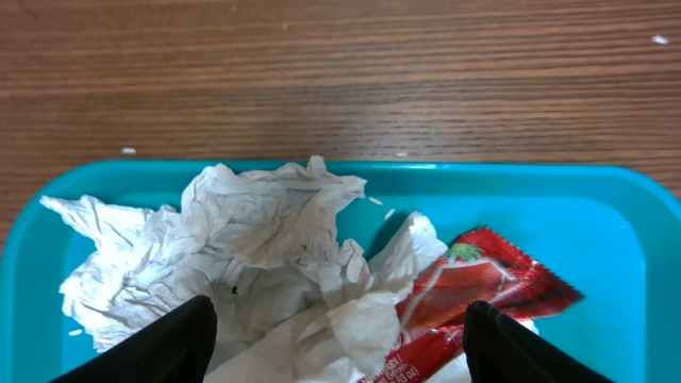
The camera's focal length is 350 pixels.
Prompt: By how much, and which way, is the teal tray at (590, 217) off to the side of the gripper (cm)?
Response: right: 11.8

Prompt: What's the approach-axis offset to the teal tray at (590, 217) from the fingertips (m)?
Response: 0.070

